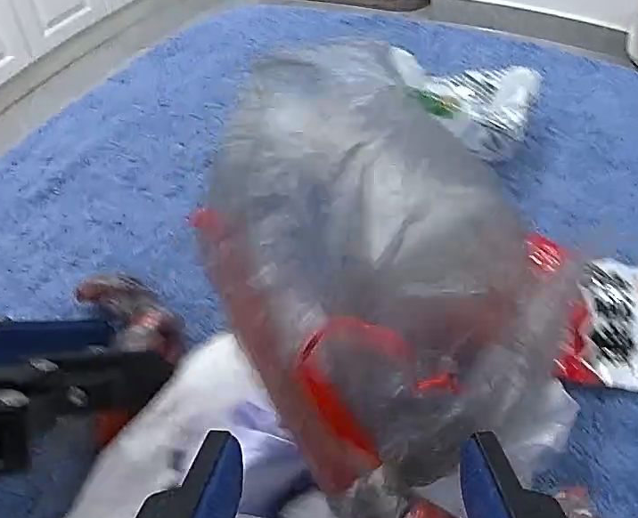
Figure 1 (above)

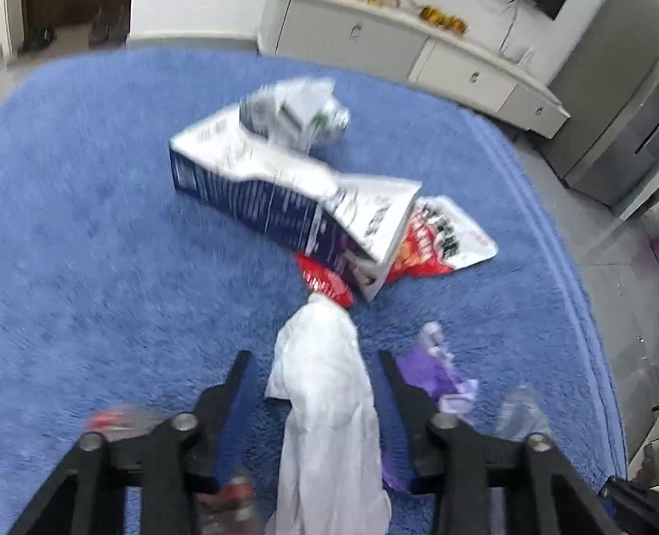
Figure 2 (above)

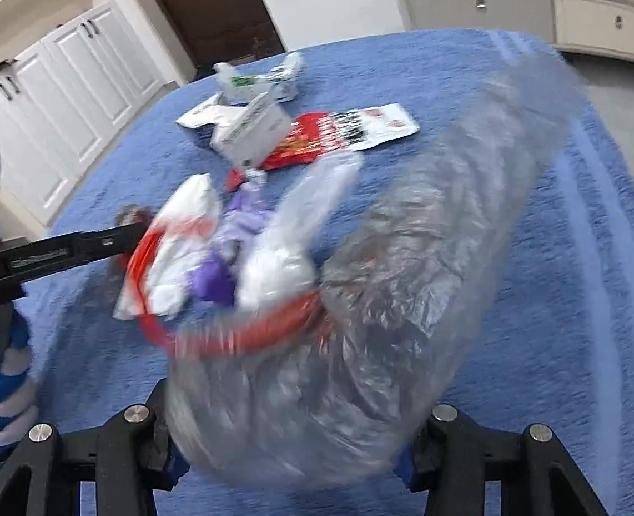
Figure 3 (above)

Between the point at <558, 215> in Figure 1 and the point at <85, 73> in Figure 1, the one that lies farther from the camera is the point at <85, 73> in Figure 1.
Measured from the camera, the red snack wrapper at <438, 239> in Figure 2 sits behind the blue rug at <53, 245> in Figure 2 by 3 in.
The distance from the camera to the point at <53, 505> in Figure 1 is 6 in.
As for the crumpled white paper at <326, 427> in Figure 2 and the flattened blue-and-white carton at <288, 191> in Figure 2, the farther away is the flattened blue-and-white carton.
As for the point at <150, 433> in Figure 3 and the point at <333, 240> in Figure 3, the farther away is the point at <333, 240> in Figure 3.
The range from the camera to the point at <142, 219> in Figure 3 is 9 in.
